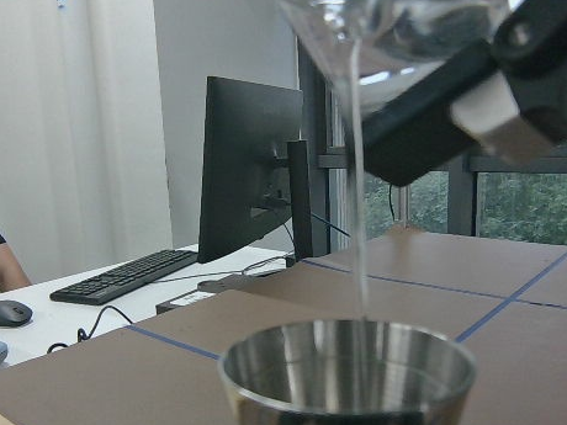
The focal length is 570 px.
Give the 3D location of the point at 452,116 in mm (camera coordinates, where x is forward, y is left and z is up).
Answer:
(181, -53, 30)

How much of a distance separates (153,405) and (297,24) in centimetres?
46.2

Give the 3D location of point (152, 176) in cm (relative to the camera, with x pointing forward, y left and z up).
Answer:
(248.9, 56.4, 15.3)

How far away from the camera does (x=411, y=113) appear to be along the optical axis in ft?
0.610

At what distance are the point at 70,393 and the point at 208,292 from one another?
1.556 ft

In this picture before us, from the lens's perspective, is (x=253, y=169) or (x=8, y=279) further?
(x=8, y=279)

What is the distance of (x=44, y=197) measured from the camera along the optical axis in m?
2.751

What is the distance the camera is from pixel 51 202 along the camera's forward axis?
2.781 m

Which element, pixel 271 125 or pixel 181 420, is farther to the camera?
pixel 271 125

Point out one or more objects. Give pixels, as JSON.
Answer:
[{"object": "thin clear stream", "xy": [356, 195]}]

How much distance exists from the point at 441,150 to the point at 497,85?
0.104 feet

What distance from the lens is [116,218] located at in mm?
2649

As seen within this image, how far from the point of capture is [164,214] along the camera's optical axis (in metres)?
2.479

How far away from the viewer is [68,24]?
2468 millimetres

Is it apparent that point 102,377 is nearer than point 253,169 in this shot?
Yes

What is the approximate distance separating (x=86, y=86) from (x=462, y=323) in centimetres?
222.2

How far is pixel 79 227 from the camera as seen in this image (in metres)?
2.749

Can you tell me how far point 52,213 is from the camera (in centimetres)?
278.9
